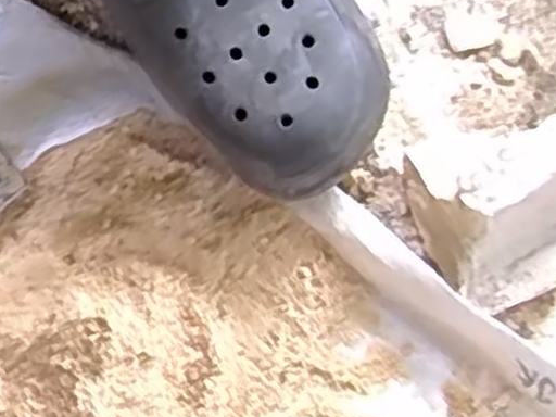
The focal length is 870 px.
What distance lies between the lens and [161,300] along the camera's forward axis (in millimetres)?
485

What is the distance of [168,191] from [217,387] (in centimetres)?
11.4

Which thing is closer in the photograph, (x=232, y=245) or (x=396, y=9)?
(x=232, y=245)

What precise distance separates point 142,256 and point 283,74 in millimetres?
135

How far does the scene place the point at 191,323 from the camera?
48.6cm

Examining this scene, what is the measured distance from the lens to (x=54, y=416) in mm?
472

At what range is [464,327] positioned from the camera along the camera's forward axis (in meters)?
0.485

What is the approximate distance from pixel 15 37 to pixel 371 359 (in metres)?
0.289

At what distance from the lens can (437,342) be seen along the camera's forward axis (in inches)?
19.70

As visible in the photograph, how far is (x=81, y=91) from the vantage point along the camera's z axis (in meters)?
0.517

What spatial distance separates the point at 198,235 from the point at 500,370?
17.8cm

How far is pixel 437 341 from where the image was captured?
50.1cm

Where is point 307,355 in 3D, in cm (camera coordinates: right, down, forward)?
(1.6, 8.2, 49.4)

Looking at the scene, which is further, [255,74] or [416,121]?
[416,121]

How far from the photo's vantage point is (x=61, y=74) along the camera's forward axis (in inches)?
20.48

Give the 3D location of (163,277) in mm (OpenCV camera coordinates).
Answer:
(-65, 39, 491)

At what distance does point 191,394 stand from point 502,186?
19.8 cm

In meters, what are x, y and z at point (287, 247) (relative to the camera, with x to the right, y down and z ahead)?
(0.005, 0.022, 0.499)

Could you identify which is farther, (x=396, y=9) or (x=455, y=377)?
(x=396, y=9)

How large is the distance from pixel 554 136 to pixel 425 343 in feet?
0.432

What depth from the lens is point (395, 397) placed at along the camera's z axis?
1.613ft
